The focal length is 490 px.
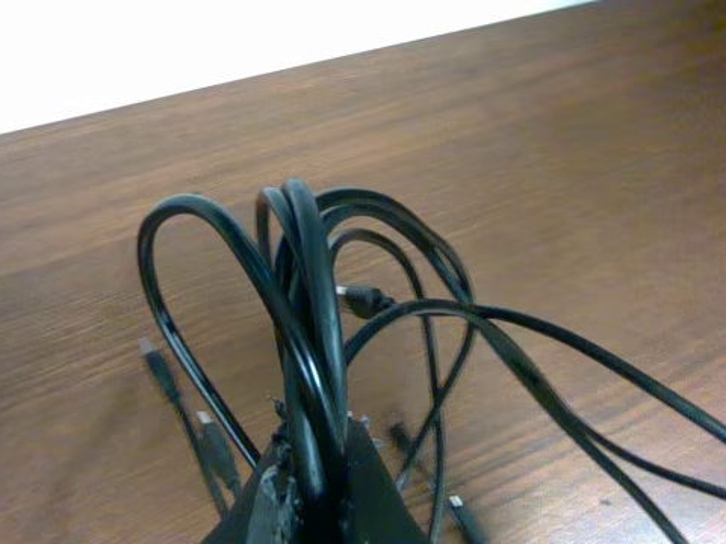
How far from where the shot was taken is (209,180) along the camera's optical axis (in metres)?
0.40

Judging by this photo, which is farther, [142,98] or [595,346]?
[142,98]

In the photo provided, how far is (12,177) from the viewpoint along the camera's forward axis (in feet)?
1.23

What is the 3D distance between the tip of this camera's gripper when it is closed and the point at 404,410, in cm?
23.3

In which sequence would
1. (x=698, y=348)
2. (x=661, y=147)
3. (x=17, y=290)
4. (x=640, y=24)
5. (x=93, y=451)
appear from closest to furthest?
(x=93, y=451), (x=17, y=290), (x=698, y=348), (x=661, y=147), (x=640, y=24)

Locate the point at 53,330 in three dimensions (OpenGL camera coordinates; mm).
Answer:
(-207, -39, -315)

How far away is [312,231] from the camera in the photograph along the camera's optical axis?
81 millimetres

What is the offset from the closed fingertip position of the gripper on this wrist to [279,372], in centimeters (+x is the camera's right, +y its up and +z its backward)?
(-4.9, -3.2, -22.6)

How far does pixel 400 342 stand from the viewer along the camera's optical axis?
345mm

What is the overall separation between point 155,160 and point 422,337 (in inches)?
10.40

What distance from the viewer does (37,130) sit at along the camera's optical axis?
1.326ft

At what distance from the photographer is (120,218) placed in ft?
1.21

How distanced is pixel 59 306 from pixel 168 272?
7.5 cm

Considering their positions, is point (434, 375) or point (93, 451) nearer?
point (93, 451)

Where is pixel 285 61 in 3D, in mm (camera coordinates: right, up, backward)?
(-78, 209, -482)

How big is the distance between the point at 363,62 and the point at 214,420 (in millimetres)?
385

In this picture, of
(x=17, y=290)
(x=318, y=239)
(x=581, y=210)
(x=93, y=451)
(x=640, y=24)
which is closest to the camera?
(x=318, y=239)

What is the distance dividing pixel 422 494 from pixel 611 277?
23.2cm

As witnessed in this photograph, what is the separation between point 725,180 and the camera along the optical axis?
1.581ft

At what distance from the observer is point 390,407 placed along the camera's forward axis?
319mm

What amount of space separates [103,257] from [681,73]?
630mm

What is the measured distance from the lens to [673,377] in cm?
35.9

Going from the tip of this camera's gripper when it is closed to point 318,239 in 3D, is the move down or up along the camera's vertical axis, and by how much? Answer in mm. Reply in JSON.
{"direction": "up", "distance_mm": 39}

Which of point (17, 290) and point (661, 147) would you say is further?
point (661, 147)

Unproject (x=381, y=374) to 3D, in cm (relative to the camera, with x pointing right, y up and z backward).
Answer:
(1.2, -6.8, -33.0)

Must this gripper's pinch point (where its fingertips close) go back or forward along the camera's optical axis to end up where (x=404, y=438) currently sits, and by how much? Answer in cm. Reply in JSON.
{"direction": "forward", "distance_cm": 21.5}

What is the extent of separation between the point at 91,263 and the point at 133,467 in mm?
152
